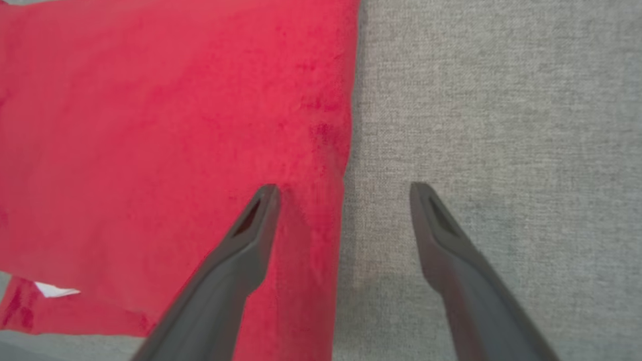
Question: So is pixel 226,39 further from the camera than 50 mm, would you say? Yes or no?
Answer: yes

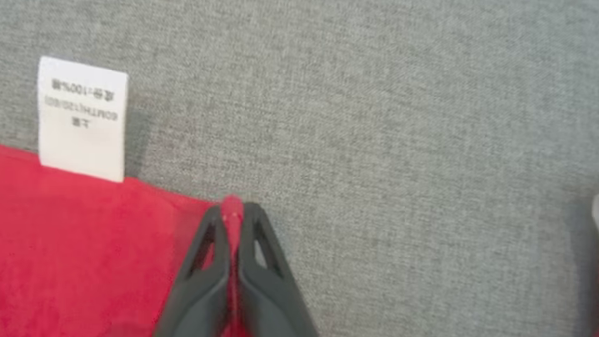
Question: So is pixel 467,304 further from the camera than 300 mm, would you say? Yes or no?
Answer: no

